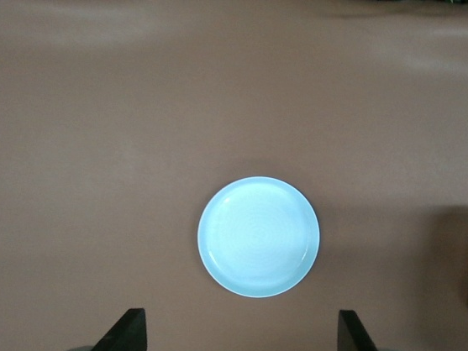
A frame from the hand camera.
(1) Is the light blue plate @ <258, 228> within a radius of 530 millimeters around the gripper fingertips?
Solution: yep
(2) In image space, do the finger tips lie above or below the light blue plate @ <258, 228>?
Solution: below
